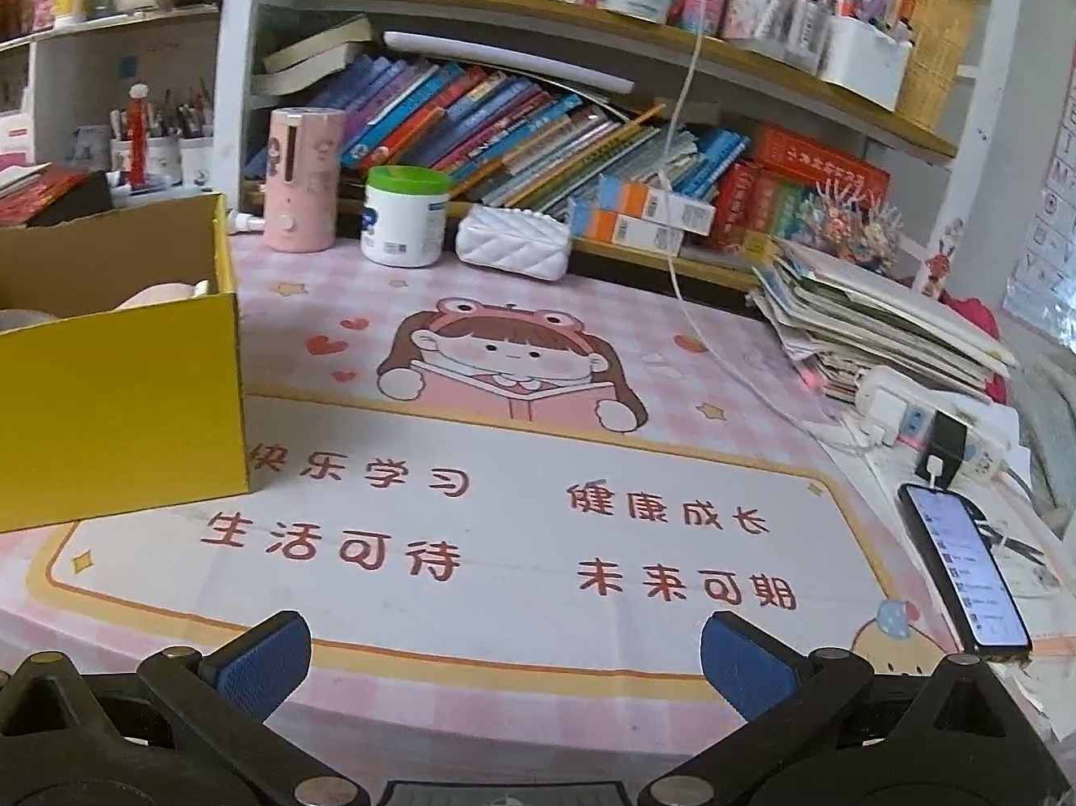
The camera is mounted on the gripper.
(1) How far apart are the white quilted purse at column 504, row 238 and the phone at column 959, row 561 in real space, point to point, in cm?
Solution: Around 53.7 centimetres.
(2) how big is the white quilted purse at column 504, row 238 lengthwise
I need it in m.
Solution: Maybe 0.125 metres.
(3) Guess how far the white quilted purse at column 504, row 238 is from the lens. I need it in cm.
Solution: I'd say 62.5 centimetres.
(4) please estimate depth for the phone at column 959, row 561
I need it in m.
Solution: Close to 0.346 metres.
